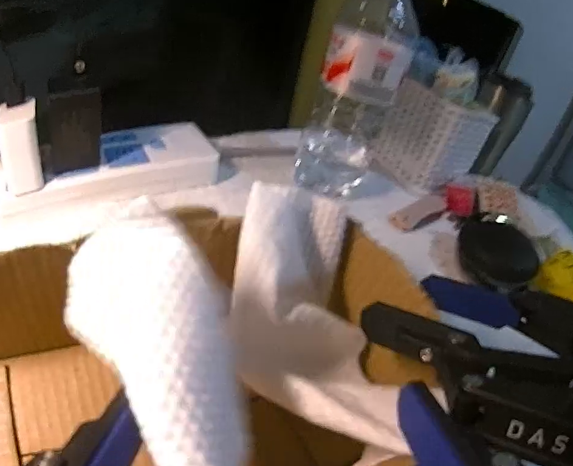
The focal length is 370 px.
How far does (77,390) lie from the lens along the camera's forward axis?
151 mm

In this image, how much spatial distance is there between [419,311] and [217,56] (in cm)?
79.3

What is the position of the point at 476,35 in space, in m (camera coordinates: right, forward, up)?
(0.859, 1.371, 0.932)

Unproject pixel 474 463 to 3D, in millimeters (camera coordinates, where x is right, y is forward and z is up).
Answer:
(45, 66, -51)

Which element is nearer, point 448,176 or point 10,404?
point 10,404

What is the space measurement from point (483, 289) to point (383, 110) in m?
0.171

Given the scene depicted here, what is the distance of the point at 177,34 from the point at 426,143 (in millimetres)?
585

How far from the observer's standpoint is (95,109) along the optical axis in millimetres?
226

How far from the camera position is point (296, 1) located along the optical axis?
0.777 m

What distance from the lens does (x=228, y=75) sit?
841 millimetres

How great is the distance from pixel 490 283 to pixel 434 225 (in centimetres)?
9.3

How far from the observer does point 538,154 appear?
5.524 ft

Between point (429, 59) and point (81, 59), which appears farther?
point (429, 59)

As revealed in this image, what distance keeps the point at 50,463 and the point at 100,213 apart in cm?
22.0

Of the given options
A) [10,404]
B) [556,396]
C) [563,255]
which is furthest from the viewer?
[563,255]

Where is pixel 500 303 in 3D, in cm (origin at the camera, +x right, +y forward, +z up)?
(11.4, 17.1, -3.3)

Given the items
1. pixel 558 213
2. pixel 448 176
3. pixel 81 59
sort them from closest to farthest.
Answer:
pixel 81 59, pixel 448 176, pixel 558 213

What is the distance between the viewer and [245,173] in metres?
0.346

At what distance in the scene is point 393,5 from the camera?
24.0 cm

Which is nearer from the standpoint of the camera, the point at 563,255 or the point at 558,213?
the point at 563,255

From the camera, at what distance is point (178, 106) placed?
2.667 feet

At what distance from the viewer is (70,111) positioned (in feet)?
0.707

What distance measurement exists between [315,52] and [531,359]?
0.868 metres
